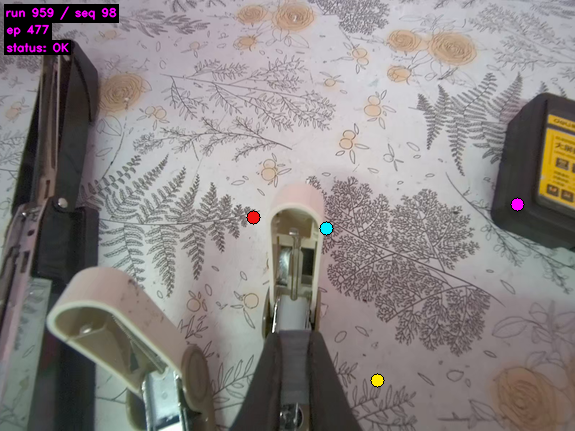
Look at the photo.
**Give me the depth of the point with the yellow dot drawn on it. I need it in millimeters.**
126mm

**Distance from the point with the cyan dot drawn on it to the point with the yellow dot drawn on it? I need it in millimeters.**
81mm

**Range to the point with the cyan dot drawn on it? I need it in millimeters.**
156mm

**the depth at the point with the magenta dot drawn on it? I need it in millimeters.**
132mm

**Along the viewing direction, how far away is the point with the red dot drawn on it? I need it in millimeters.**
162mm

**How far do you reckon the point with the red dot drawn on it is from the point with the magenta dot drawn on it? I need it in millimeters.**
155mm

